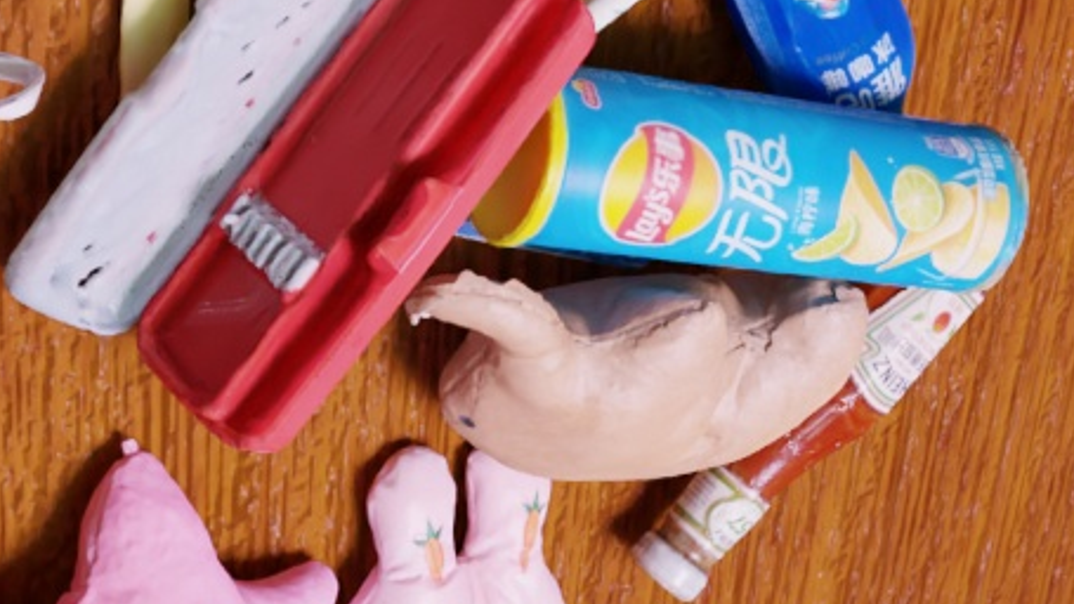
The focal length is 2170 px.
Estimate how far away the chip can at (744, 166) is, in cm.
82.3
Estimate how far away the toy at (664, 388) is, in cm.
85.2
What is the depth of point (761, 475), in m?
0.93
